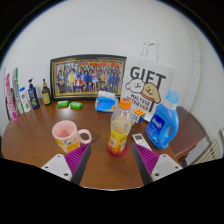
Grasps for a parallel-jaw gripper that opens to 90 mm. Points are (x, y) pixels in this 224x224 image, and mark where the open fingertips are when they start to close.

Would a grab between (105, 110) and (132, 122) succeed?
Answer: No

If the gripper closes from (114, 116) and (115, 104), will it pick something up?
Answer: No

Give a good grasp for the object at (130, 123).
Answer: [[110, 106], [136, 116]]

